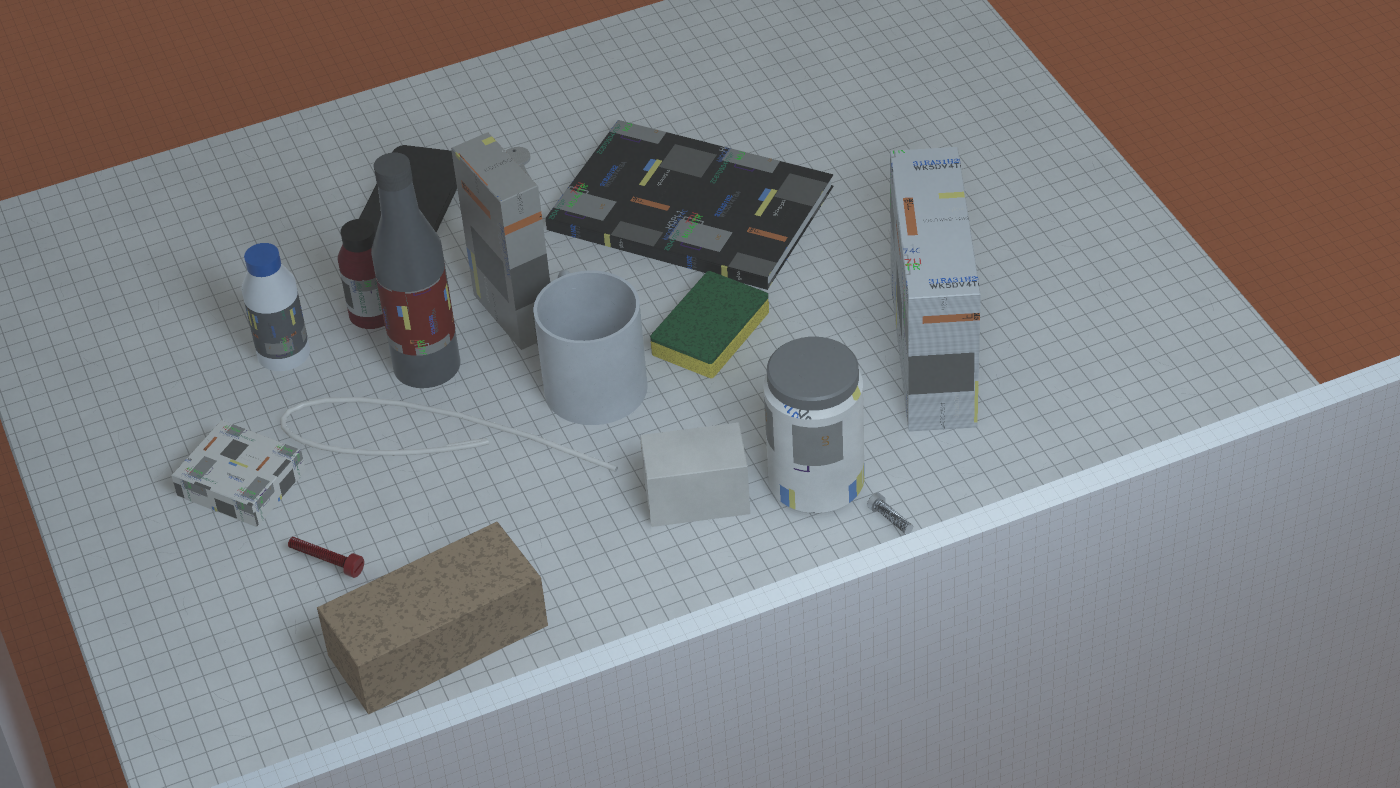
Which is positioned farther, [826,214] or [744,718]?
[826,214]

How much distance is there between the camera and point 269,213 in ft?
8.388

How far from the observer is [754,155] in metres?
2.555

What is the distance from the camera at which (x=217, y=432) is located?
231.4cm

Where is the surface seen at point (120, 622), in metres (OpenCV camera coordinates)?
(-0.471, 0.186, 2.203)

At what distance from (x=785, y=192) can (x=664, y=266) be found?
0.139 m

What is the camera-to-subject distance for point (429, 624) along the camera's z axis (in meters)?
2.104

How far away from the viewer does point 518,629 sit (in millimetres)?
2157

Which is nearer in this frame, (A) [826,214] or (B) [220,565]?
(B) [220,565]

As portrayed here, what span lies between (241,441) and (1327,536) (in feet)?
3.000

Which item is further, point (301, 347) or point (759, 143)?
point (759, 143)

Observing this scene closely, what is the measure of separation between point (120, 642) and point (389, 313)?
363 millimetres

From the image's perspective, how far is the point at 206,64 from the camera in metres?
3.972

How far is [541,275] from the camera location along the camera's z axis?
236.2 centimetres

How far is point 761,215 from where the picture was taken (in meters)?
2.494

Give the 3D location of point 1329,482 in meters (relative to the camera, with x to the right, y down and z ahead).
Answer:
(0.445, 0.063, 1.914)

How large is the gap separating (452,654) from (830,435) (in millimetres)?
348
